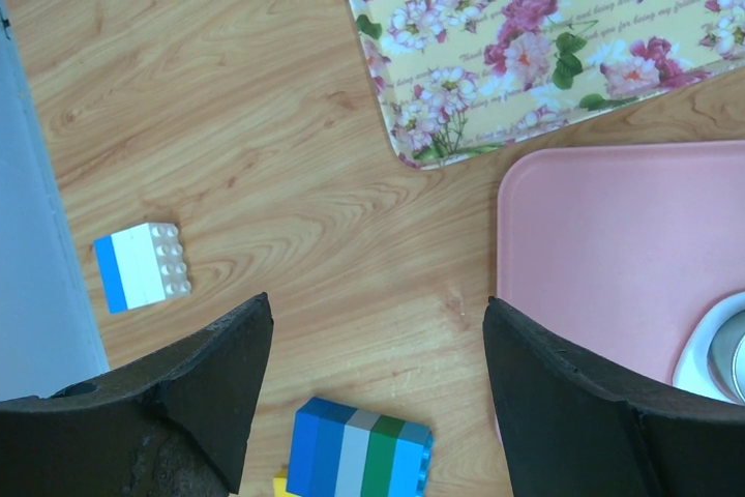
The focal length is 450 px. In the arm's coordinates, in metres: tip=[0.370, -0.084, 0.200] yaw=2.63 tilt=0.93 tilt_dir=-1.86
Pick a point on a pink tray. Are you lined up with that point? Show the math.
Pink tray: pixel (649, 228)
Where the gripper would land if lowered straight down: (448, 279)
Error right in the image ~ 0.132 m
Error up in the image ~ 0.037 m
Image right, in the arm's axes = (cos(yaw), sin(yaw)) = (cos(2.63), sin(2.63)) = (-0.872, 0.490)
Image up, in the arm's axes = (-sin(yaw), cos(yaw)) = (-0.490, -0.872)
Move = error right * image right + error up * image up = 0.132 * (-0.872, 0.490) + 0.037 * (-0.490, -0.872) = (-0.133, 0.032) m
Goal = tip + move = (0.370, -0.084) + (-0.133, 0.032) = (0.237, -0.052) m
Distance to move = sqrt((-0.133)**2 + 0.032**2) = 0.137 m
Lined up (within 0.02 m)? 0.137 >= 0.02, so no
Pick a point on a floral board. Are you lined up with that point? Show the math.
Floral board: pixel (494, 69)
Where the gripper would land if lowered straight down: (448, 279)
Error right in the image ~ 0.031 m
Error up in the image ~ 0.148 m
Image right, in the arm's axes = (cos(yaw), sin(yaw)) = (cos(2.63), sin(2.63)) = (-0.872, 0.490)
Image up, in the arm's axes = (-sin(yaw), cos(yaw)) = (-0.490, -0.872)
Move = error right * image right + error up * image up = 0.031 * (-0.872, 0.490) + 0.148 * (-0.490, -0.872) = (-0.100, -0.114) m
Goal = tip + move = (0.370, -0.084) + (-0.100, -0.114) = (0.270, -0.198) m
Distance to move = sqrt((-0.100)**2 + (-0.114)**2) = 0.152 m
Lined up (within 0.02 m)? 0.152 >= 0.02, so no
